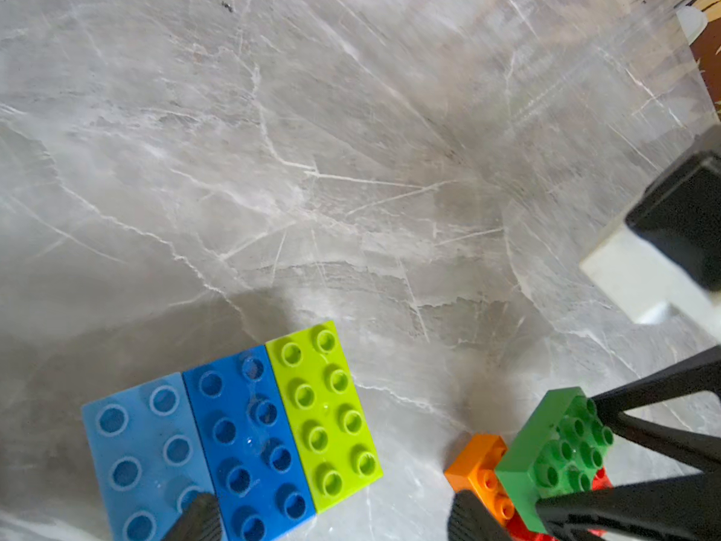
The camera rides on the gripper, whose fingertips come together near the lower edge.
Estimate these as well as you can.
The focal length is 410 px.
gap fingertips the lime brick near (310, 367): 2.9 in.
the green brick near (552, 460) offset from gripper (L/R): 4.0 in to the right.
